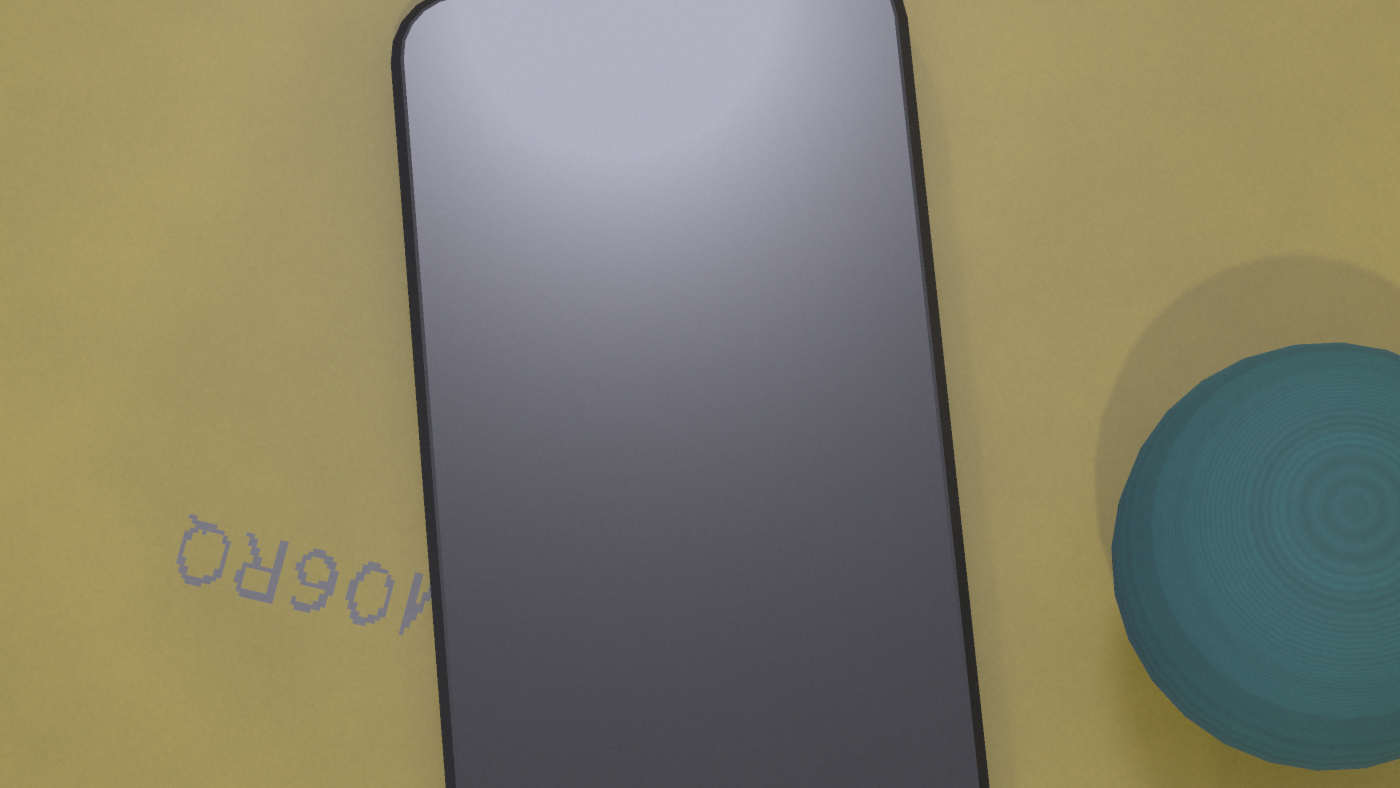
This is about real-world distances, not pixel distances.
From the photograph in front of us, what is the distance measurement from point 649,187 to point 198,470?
2.94 inches

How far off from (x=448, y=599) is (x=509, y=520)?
1.4cm

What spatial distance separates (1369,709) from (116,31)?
20.6 centimetres

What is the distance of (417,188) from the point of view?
0.632 m

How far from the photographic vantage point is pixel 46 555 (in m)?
0.627

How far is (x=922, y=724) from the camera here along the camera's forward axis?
0.612m

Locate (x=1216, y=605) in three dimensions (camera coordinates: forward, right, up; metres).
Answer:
(0.575, 0.066, -0.027)

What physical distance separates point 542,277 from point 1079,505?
8.1cm

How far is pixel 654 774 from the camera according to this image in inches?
24.04

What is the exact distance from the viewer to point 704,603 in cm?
61.6

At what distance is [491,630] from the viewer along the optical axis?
2.020 feet

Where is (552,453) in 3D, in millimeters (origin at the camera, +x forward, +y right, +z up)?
(622, -20, -8)

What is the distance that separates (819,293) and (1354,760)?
0.101 m

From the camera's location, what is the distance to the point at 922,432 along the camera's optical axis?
24.50 inches

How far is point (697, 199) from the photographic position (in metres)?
0.631

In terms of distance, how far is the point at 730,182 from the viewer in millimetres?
631

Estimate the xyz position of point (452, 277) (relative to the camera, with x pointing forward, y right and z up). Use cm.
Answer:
(62.8, -3.5, 1.6)

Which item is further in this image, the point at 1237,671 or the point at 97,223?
the point at 97,223

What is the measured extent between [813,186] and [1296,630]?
0.340ft

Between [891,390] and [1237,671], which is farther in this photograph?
[891,390]
